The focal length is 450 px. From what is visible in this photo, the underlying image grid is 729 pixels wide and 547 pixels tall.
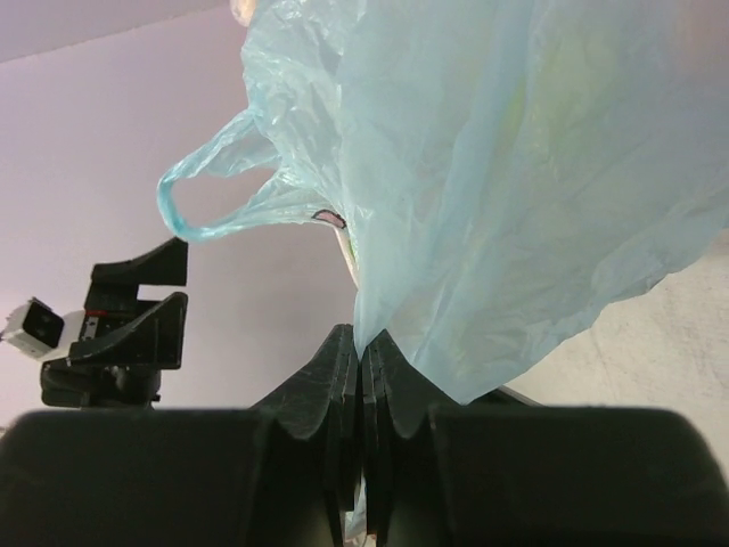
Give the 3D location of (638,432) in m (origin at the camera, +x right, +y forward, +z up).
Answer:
(0.020, 0.031, -0.011)

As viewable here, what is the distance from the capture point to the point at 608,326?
1.141 ft

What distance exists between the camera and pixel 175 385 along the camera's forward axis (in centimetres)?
85.3

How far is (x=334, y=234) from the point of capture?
0.904 metres

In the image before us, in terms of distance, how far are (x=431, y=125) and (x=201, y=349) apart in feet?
2.657

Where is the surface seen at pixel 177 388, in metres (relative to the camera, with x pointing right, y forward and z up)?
(-0.354, 0.854, -0.222)

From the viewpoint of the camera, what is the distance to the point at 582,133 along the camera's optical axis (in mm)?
170

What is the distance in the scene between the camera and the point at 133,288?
19.84 inches

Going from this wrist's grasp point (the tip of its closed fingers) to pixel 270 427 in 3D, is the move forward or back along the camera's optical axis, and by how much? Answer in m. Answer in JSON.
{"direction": "back", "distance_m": 0.112}

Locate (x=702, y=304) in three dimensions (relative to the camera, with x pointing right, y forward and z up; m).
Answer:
(0.202, 0.263, -0.019)

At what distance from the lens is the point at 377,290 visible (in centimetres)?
12.3

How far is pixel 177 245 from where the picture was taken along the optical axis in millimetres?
493

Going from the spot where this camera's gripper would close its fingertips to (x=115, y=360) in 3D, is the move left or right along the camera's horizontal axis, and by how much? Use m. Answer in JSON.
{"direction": "left", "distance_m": 0.233}

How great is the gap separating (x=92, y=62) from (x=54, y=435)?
0.978 metres

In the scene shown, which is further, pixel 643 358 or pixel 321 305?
pixel 321 305

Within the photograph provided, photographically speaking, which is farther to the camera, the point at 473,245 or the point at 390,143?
the point at 473,245

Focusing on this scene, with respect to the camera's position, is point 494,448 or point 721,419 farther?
point 721,419

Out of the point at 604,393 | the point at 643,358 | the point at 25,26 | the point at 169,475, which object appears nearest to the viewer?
the point at 169,475

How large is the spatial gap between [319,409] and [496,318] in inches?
4.98

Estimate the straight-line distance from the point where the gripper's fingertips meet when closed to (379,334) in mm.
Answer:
26

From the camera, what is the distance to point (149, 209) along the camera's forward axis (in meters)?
0.829

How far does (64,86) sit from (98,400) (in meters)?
0.614

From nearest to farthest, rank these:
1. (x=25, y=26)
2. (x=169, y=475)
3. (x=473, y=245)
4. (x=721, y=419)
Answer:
(x=169, y=475) < (x=473, y=245) < (x=721, y=419) < (x=25, y=26)

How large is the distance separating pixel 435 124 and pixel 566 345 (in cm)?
33.3

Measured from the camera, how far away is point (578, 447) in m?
0.031

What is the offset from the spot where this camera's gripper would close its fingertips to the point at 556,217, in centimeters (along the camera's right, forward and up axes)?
(7.8, 2.4, 4.0)

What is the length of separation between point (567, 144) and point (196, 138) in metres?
0.804
